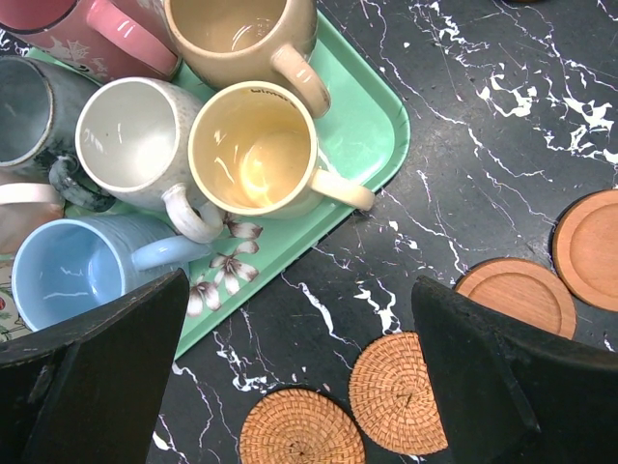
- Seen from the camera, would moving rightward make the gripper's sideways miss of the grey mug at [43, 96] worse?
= yes
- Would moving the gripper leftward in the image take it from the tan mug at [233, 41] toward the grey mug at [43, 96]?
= yes
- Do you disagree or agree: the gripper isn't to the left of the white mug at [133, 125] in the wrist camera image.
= agree
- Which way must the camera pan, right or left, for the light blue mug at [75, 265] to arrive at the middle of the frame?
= left
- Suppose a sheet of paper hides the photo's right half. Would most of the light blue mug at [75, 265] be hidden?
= no
